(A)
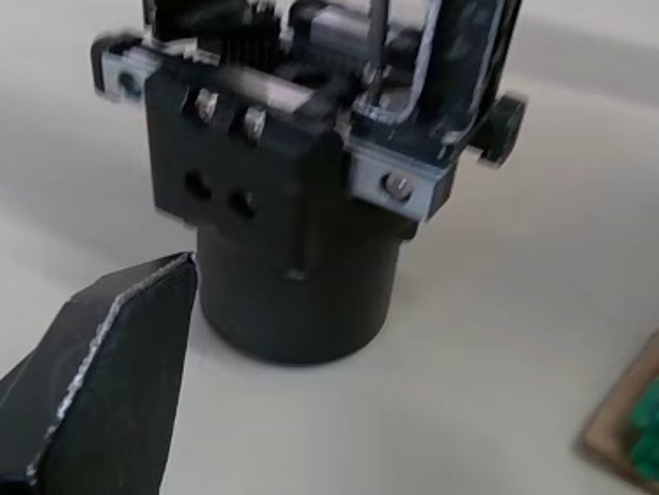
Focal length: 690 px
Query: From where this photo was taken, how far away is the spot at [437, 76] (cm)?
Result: 11.5 cm
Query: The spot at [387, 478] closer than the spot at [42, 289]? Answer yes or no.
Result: yes
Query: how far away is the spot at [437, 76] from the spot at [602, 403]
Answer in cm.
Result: 9.2 cm
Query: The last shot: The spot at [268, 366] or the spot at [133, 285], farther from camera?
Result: the spot at [268, 366]
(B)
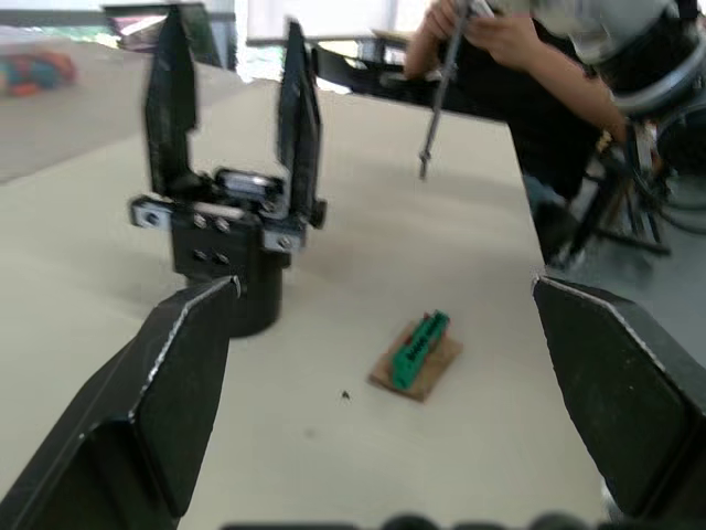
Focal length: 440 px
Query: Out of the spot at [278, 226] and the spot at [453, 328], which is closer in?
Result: the spot at [278, 226]
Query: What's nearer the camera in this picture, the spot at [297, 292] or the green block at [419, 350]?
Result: the green block at [419, 350]
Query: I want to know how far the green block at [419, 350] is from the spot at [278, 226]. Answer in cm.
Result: 9.1 cm
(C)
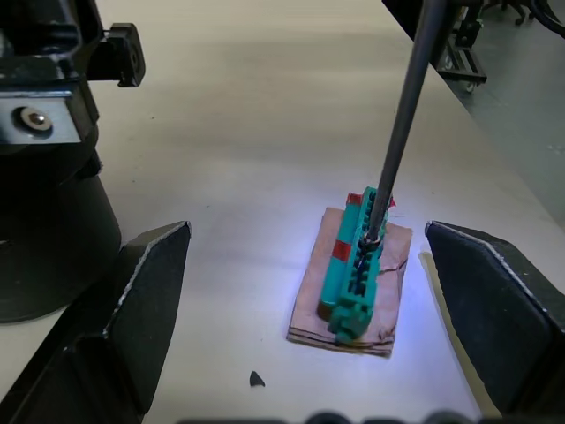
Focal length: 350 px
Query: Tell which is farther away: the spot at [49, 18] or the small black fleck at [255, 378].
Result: the small black fleck at [255, 378]
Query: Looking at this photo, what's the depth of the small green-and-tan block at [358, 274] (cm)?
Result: 9.7 cm
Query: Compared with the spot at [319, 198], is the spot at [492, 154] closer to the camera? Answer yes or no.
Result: no
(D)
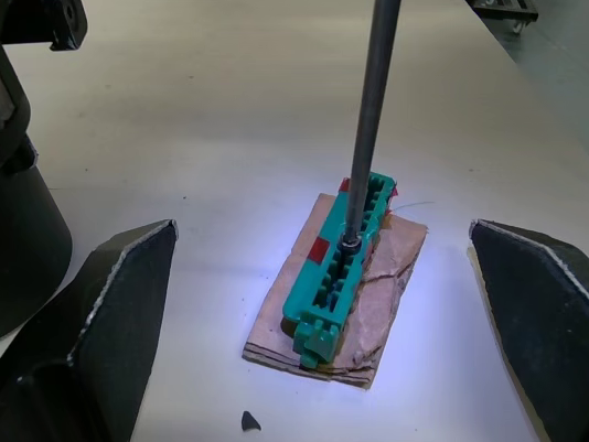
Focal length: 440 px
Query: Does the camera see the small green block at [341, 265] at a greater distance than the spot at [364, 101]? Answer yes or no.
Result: yes
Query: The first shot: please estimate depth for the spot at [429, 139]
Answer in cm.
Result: 11.7 cm
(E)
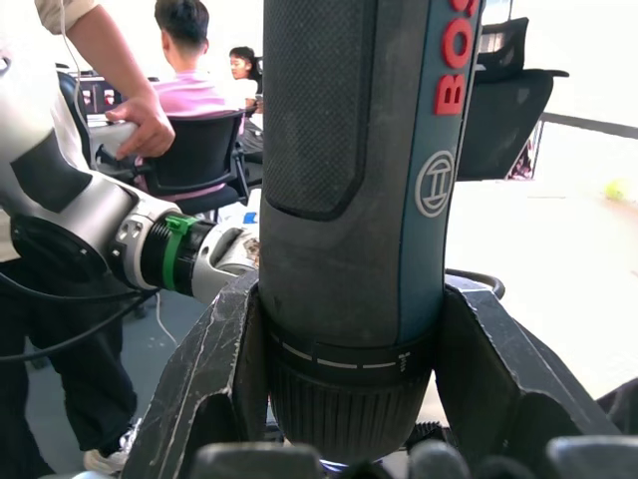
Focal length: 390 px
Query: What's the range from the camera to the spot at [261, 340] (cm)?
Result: 8.2 cm
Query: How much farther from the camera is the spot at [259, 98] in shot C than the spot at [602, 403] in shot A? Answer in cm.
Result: 3.9 cm
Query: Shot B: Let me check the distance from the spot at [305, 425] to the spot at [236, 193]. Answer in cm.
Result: 11.0 cm
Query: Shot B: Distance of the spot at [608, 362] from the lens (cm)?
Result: 7.3 cm
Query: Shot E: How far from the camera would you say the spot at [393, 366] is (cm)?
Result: 7.4 cm
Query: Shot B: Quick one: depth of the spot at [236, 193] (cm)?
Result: 20.5 cm
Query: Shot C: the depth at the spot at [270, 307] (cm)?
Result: 10.2 cm
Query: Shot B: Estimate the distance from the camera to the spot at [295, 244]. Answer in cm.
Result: 20.2 cm
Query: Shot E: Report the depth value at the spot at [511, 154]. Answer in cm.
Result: 103.7 cm
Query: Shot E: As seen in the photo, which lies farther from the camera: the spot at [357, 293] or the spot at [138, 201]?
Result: the spot at [138, 201]
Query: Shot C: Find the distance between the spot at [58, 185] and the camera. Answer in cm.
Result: 7.5 cm
